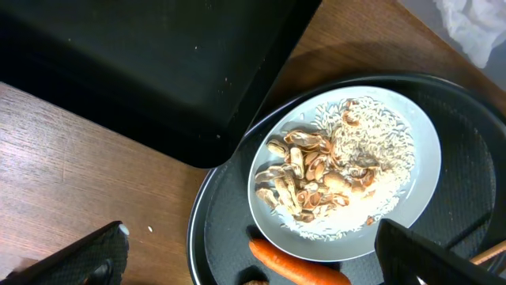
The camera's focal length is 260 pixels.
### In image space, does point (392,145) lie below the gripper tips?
No.

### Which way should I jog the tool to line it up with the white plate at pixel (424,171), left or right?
right

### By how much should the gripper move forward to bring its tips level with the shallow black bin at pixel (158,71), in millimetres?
About 146 millimetres, forward only.

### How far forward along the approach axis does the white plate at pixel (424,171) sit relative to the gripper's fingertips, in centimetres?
14.7 centimetres.

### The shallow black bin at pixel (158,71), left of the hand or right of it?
Left, I think.

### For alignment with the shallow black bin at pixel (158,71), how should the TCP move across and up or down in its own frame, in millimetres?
Move 79 millimetres to the left and 32 millimetres up.

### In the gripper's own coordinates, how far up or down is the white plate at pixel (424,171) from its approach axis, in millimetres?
In the gripper's own frame, the vertical correction needed to align with the white plate at pixel (424,171) is 66 millimetres down.

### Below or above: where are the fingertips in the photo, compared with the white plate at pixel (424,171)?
The fingertips appear below the white plate at pixel (424,171) in the photo.

